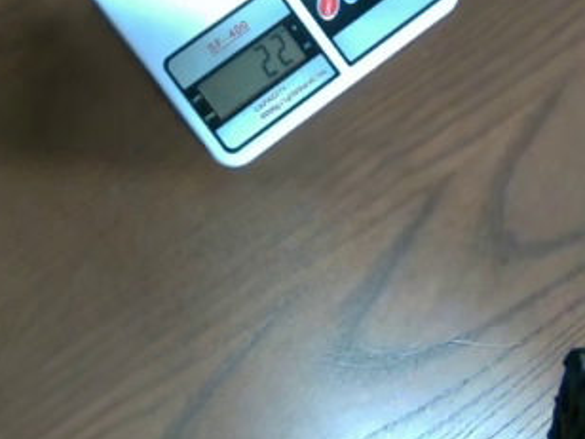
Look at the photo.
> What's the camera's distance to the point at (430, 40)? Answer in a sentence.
The estimated depth of the point at (430, 40) from the camera is 31.7 cm.
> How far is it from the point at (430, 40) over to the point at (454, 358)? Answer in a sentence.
The segment joining the point at (430, 40) and the point at (454, 358) has a length of 16.0 cm.
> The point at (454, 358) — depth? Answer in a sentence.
The estimated depth of the point at (454, 358) from the camera is 30.8 cm.
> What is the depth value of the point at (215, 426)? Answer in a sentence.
The scene depth at the point at (215, 426) is 29.7 cm.
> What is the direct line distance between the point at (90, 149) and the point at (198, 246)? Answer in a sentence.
The distance of the point at (90, 149) from the point at (198, 246) is about 7.2 cm.
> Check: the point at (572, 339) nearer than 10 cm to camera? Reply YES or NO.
NO
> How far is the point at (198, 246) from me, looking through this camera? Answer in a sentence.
The range from the camera to the point at (198, 246) is 30.2 cm.
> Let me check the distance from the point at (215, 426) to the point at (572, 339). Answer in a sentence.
The vector from the point at (215, 426) to the point at (572, 339) has a length of 18.0 cm.
